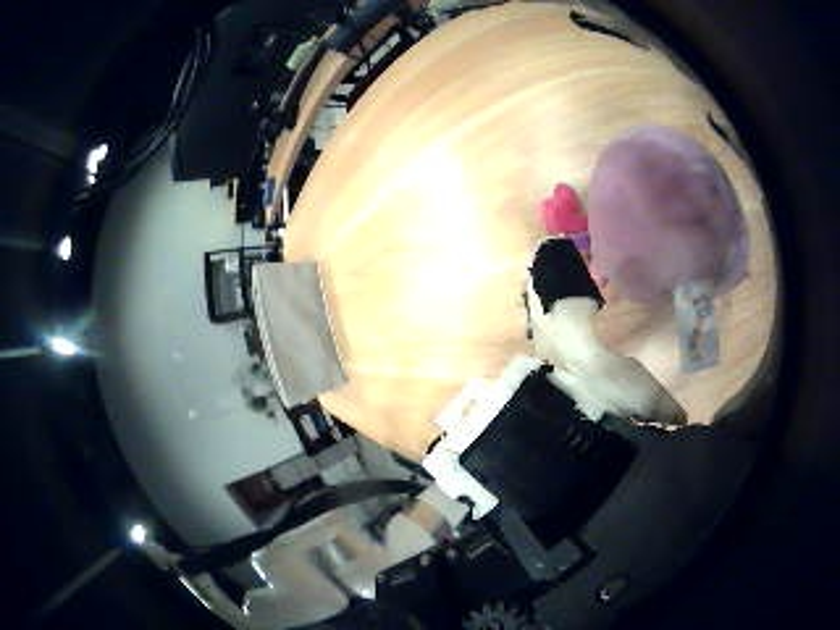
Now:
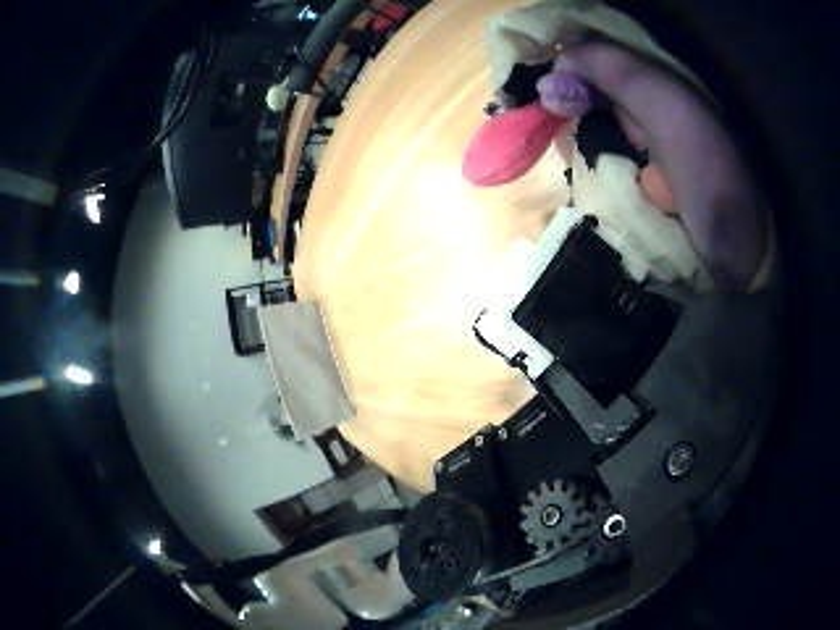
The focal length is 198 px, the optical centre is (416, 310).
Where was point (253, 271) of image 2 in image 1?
[234, 235]
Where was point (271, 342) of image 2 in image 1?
[268, 304]
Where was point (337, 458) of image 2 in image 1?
[307, 431]
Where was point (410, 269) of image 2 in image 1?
[441, 236]
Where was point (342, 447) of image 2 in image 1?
[314, 420]
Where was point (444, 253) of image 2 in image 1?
[480, 226]
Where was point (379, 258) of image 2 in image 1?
[405, 224]
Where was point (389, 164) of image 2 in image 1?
[432, 139]
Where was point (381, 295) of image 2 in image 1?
[403, 259]
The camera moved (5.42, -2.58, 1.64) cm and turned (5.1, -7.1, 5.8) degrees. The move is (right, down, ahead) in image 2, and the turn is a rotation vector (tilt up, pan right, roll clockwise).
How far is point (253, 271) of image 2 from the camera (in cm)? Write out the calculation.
Same point in image 1: (234, 235)
Lens distortion: too large to triangulate
Depth by eye ≈ 248.2 cm
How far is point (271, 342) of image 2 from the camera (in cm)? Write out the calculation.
Same point in image 1: (268, 304)
Lens distortion: too large to triangulate
Depth by eye ≈ 38.8 cm
